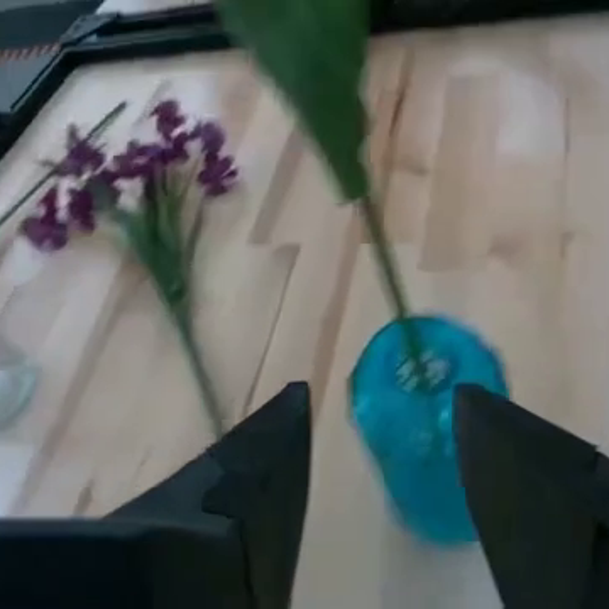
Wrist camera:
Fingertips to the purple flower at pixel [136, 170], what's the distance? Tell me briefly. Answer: Distance is 15.6 inches.
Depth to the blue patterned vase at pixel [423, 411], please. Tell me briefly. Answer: It's roughly 6.5 inches from the lens.
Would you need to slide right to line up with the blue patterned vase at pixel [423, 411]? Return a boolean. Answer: True
